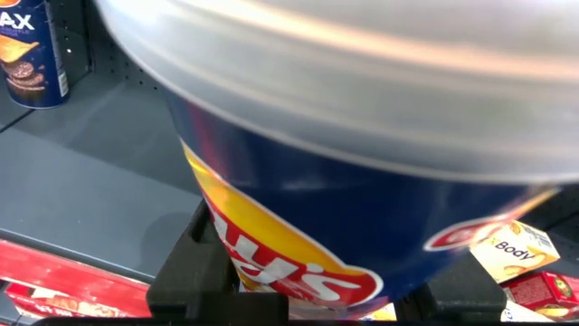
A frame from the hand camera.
### How far away does pixel (59, 167) sit from the point where this was shot? A rough figure will do.
~33 cm

### please estimate depth for pixel (157, 101)
A rough figure will do.
~46 cm

### Measure the straight-line distance from pixel (52, 280) to pixel (514, 296). A rough figure will do.
~59 cm

### how far between pixel (42, 306) and pixel (157, 101)
A rough figure will do.
~42 cm

### am i right that pixel (74, 61) is further from camera than pixel (52, 280)
yes

